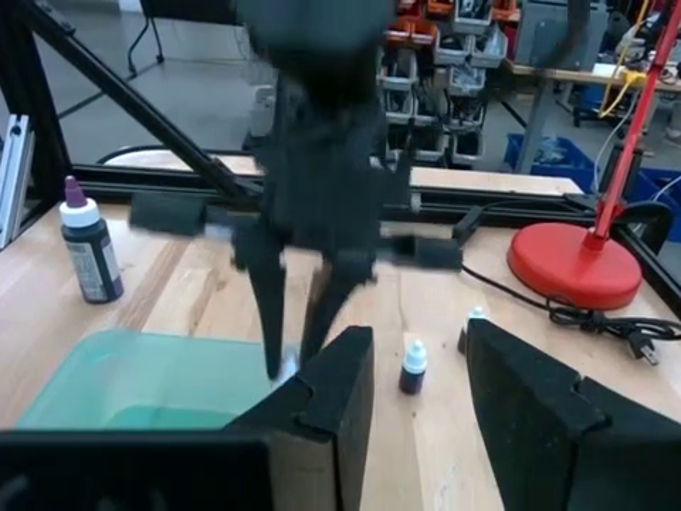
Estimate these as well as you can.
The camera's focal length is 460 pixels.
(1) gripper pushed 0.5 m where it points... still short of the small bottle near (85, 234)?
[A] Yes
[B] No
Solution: [B]
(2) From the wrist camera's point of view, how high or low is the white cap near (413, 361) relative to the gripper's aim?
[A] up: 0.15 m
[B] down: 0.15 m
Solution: [B]
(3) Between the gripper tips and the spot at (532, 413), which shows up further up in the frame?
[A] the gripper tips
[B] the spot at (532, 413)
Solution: [A]
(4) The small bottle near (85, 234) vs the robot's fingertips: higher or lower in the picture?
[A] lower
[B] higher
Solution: [B]
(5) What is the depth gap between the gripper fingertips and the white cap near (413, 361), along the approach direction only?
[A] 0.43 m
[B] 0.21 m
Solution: [B]
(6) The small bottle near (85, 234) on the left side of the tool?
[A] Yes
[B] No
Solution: [A]
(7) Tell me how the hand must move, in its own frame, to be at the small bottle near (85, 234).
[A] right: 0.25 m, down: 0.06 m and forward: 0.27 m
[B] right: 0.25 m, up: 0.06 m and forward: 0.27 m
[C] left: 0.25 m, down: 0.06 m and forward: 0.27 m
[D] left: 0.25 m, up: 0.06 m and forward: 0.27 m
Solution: [C]
